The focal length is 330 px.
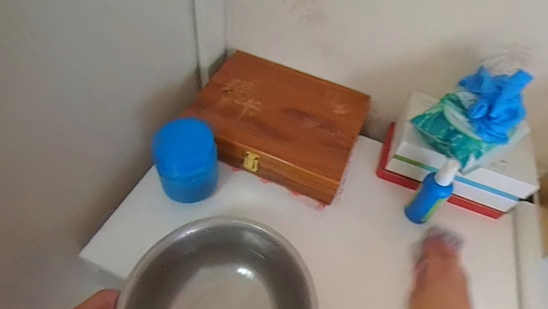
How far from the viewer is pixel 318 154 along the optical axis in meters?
0.50

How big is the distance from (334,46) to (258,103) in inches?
6.44

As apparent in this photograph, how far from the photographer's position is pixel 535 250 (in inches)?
20.01

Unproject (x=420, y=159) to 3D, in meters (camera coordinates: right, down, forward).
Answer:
(0.218, 0.007, 0.486)

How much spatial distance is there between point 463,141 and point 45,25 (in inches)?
18.01

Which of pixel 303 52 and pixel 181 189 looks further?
pixel 303 52

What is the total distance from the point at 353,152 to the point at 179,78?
1.117 ft

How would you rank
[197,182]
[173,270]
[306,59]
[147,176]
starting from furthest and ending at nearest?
1. [306,59]
2. [147,176]
3. [197,182]
4. [173,270]

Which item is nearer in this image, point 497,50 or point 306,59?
point 497,50

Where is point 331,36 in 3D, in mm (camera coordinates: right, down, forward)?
(98, -201, 555)

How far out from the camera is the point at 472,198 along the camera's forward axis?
1.718 feet

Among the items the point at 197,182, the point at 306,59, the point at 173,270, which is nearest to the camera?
the point at 173,270

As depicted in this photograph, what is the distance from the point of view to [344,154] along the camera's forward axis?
0.50 meters

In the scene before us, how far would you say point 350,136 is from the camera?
527 millimetres

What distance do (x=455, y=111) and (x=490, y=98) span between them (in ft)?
0.15

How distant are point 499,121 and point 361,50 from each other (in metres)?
0.23

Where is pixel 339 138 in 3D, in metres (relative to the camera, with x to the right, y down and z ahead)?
(0.105, -0.025, 0.521)

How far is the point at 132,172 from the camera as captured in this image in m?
0.50

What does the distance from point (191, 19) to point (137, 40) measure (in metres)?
0.15

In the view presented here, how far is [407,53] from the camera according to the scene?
20.90 inches

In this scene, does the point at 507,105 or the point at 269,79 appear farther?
the point at 269,79

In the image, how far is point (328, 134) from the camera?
1.710ft

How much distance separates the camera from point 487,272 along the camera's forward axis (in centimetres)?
52.7
